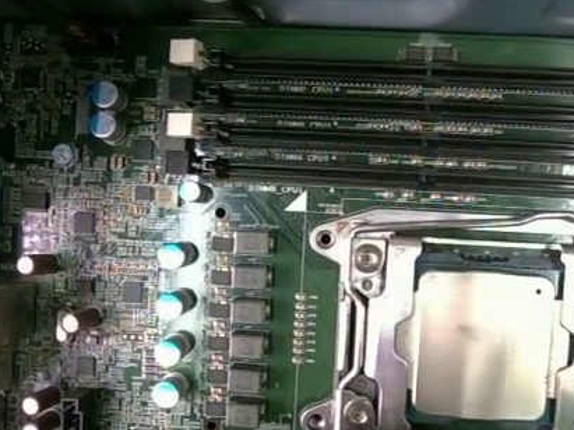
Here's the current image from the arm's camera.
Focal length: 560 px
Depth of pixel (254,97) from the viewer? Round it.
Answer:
~7 inches.
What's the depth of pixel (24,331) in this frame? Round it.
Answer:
~7 inches.
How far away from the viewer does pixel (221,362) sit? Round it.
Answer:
~7 inches.
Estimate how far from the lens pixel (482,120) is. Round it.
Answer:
~6 inches.
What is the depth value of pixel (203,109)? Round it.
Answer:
~6 inches.
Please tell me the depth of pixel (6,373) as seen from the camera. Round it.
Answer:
~7 inches.
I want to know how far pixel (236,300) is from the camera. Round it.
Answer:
~6 inches.
